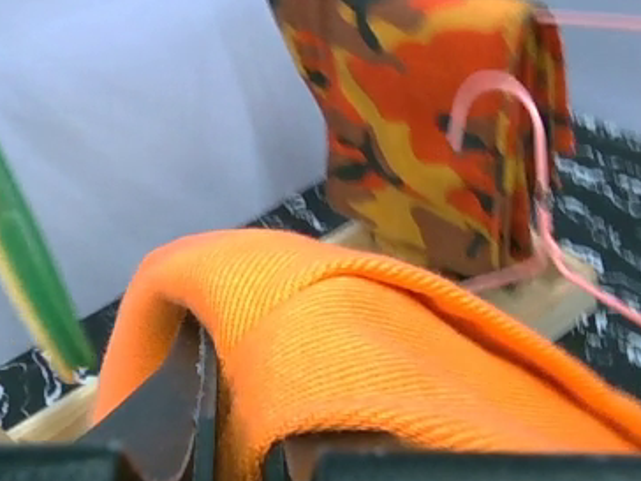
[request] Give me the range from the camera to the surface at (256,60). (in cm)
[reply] 81.3
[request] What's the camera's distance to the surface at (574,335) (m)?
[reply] 0.689
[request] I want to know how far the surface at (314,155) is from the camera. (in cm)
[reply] 93.9
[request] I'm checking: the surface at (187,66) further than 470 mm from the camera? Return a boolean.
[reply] true
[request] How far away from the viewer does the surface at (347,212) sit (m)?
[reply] 0.716
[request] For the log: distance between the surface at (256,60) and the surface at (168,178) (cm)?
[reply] 17.7
